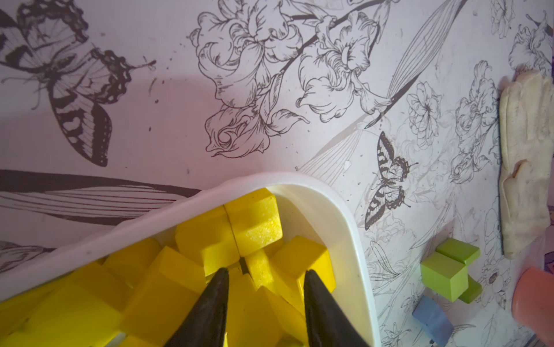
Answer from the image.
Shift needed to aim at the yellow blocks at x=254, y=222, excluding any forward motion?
left: 0.8cm / up: 1.1cm

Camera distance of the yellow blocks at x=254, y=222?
11.4cm

